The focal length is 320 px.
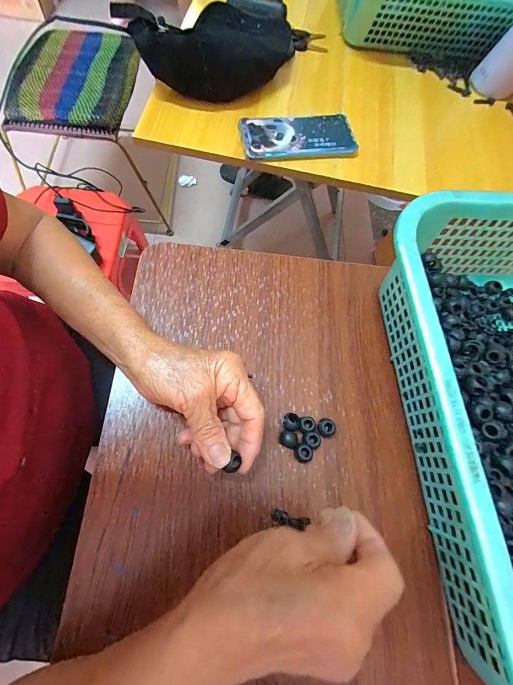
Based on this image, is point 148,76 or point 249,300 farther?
point 148,76

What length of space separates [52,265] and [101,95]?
65.2 cm

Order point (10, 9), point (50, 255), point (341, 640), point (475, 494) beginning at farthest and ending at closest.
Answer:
point (10, 9), point (50, 255), point (475, 494), point (341, 640)

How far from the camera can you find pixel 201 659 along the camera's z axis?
0.549 feet

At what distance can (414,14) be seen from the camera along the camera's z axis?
1.755ft

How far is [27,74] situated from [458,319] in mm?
1003

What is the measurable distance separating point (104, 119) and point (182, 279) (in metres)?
0.581

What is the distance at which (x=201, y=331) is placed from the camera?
0.316 meters

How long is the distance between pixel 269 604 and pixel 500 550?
0.436 feet

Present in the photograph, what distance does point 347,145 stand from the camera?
0.467m

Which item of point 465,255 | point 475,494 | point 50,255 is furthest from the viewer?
point 465,255

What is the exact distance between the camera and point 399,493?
1.011 ft

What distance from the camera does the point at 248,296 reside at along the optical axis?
1.114ft

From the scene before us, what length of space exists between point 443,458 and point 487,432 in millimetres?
45

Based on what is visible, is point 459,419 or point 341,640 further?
point 459,419

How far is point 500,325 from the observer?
0.372m

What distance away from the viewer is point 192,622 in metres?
0.170

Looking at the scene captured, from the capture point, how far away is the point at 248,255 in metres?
0.351

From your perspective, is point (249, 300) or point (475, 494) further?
point (249, 300)

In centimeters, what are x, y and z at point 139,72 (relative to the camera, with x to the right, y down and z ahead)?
(-28.2, -65.1, 67.7)

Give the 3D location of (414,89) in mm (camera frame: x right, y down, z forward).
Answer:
(285, -471, 593)

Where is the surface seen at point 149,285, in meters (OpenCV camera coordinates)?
(-0.115, -0.062, 0.318)

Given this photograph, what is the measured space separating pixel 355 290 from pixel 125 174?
109.3 centimetres
